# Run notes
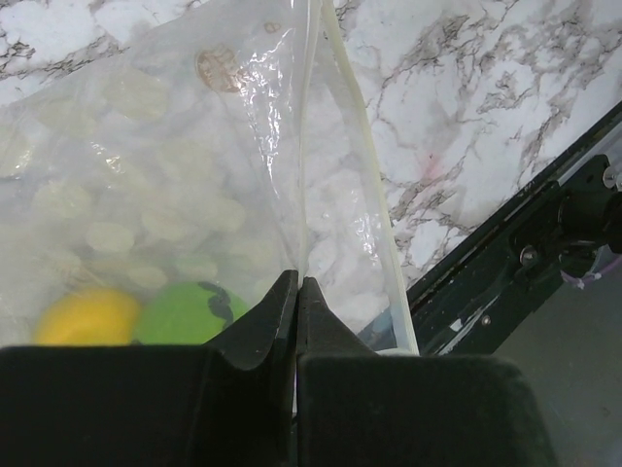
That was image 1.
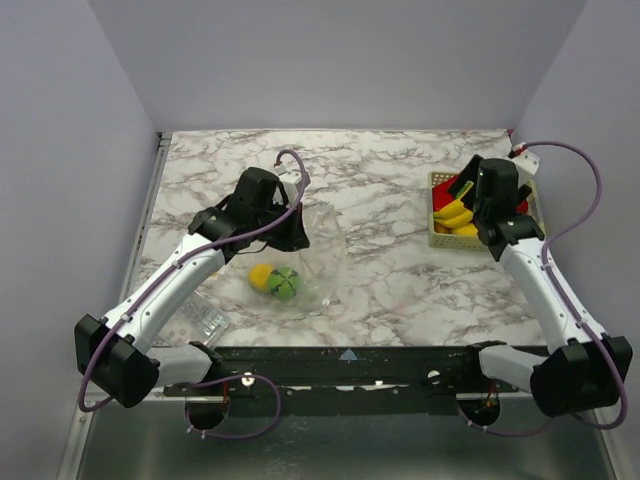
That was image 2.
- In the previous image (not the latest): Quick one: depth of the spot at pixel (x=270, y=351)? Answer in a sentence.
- The camera is 7.5 cm from the spot at pixel (x=270, y=351).
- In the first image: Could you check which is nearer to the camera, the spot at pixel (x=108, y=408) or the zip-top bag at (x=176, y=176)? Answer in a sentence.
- The spot at pixel (x=108, y=408) is the nearer one.
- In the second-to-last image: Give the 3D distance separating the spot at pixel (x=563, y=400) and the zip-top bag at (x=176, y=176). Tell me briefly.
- Roughly 59.8 cm in a straight line.
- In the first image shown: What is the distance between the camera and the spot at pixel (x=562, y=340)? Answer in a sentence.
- It's 52.6 cm away.
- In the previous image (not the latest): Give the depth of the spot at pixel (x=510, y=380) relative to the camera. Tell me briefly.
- 3.1 cm.
